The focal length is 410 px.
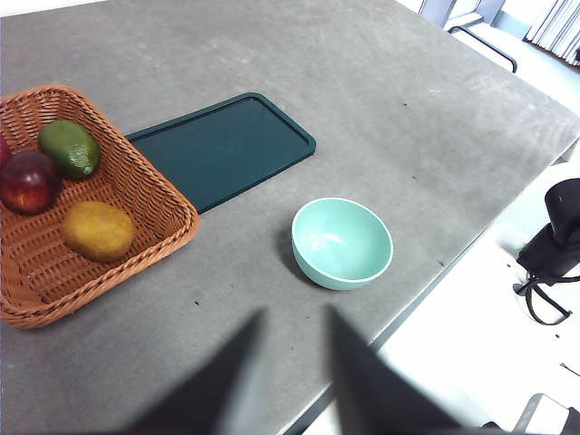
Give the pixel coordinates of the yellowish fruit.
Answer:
(98, 231)

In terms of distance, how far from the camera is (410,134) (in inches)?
28.42

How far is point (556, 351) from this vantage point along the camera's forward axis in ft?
1.65

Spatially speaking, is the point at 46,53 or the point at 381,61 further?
the point at 381,61

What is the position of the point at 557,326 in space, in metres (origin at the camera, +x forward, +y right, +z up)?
(0.527, 0.333, -0.139)

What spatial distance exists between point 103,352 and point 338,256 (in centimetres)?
28.1

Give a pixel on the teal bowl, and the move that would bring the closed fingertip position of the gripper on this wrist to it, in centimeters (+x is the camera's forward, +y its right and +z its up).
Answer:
[342, 243], offset (41.2, 5.8, -0.4)

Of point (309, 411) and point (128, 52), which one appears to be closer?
point (309, 411)

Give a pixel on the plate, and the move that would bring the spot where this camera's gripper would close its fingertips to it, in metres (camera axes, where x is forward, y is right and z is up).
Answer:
(222,147), offset (0.475, -0.109, 0.133)

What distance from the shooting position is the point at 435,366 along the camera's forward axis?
1.507 feet

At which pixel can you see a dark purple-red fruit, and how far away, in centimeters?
[30,181], 42.2 centimeters

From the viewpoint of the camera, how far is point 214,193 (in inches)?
21.25

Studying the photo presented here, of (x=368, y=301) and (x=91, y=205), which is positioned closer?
(x=91, y=205)

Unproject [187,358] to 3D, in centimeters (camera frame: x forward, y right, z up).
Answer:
(40.5, -10.7, -13.8)

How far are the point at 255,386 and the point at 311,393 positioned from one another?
0.34m

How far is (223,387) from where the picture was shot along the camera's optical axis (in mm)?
79

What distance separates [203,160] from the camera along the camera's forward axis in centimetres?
57.3

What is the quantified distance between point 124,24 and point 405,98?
534 mm

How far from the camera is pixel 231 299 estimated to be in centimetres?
45.4

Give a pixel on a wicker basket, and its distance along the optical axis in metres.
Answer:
(136, 195), 0.476 metres

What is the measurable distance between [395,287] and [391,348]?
0.259ft

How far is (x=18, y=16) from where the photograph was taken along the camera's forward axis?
0.69 m

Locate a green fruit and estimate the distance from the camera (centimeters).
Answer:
(70, 147), 46.2 centimeters
